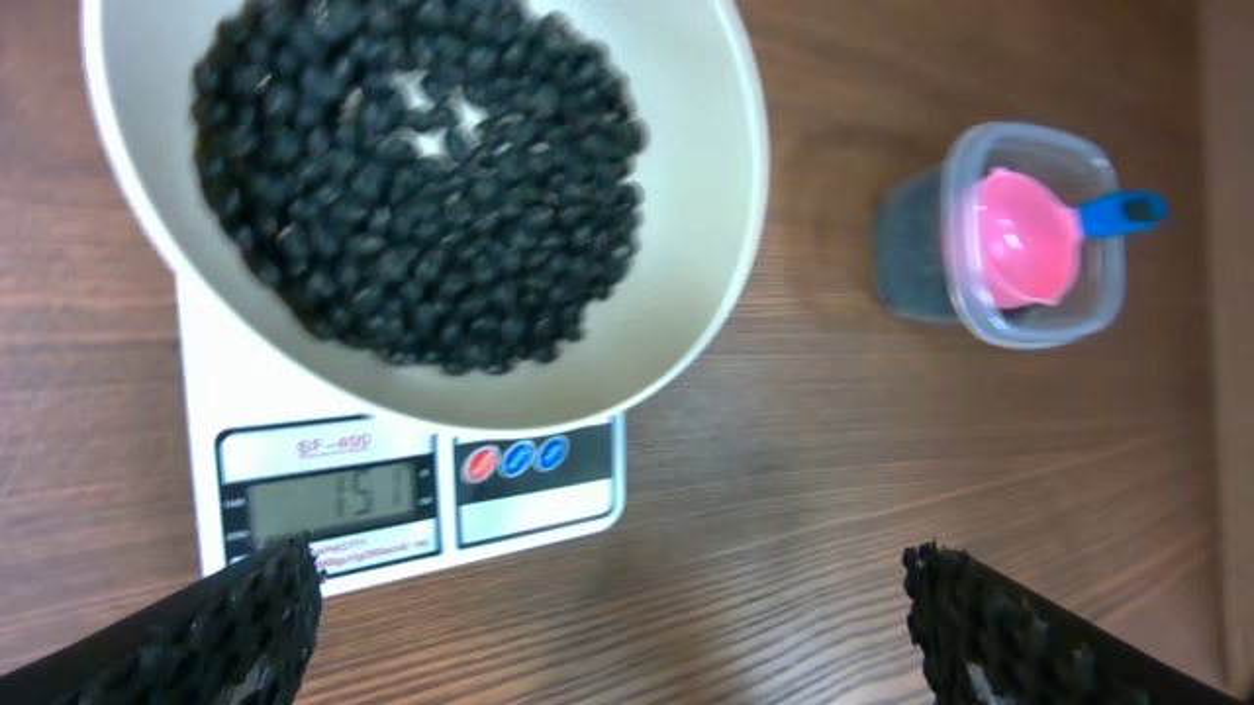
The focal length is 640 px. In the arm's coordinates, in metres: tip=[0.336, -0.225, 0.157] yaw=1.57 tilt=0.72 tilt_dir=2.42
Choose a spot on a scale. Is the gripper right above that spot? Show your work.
Scale: pixel (420, 500)
Going straight down, the gripper lands at: (413, 471)
Gap right in the picture ≈ 0.003 m
Gap up in the picture ≈ -0.010 m
Picture right, in the arm's axes = (cos(yaw), sin(yaw)) = (cos(1.57), sin(1.57)) = (0.001, 1.000)
Picture up, in the arm's axes = (-sin(yaw), cos(yaw)) = (-1.000, 0.001)
Move = gap right × picture right + gap up × picture up = 0.003 × (0.001, 1.000) + (-0.010) × (-1.000, 0.001) = (0.010, 0.003) m
New position = tip + move = (0.336, -0.225) + (0.010, 0.003) = (0.346, -0.222) m
Length of the move = √(0.010² + 0.003²) = 0.010 m
Lined up (within 0.02 m)? 0.010 < 0.02, so yes
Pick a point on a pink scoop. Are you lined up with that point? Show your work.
Pink scoop: pixel (1025, 222)
Going straight down, the gripper lands at: (413, 471)
Gap right in the picture ≈ 0.305 m
Gap up in the picture ≈ 0.122 m
Picture right, in the arm's axes = (cos(yaw), sin(yaw)) = (cos(1.57), sin(1.57)) = (0.001, 1.000)
Picture up, in the arm's axes = (-sin(yaw), cos(yaw)) = (-1.000, 0.001)
Move = gap right × picture right + gap up × picture up = 0.305 × (0.001, 1.000) + 0.122 × (-1.000, 0.001) = (-0.122, 0.305) m
New position = tip + move = (0.336, -0.225) + (-0.122, 0.305) = (0.214, 0.080) m
Length of the move = √((-0.122)² + 0.305²) = 0.328 m
Lined up (within 0.02 m)? 0.328 ≥ 0.02, so no
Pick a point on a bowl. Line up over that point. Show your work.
Bowl: pixel (680, 51)
Going straight down, the gripper lands at: (413, 471)
Gap right in the picture ≈ 0.067 m
Gap up in the picture ≈ 0.140 m
Picture right, in the arm's axes = (cos(yaw), sin(yaw)) = (cos(1.57), sin(1.57)) = (0.001, 1.000)
Picture up, in the arm's axes = (-sin(yaw), cos(yaw)) = (-1.000, 0.001)
Move = gap right × picture right + gap up × picture up = 0.067 × (0.001, 1.000) + 0.140 × (-1.000, 0.001) = (-0.140, 0.067) m
New position = tip + move = (0.336, -0.225) + (-0.140, 0.067) = (0.196, -0.158) m
Length of the move = √((-0.140)² + 0.067²) = 0.155 m
Lined up already (within 0.02 m)? 0.155 ≥ 0.02, so no
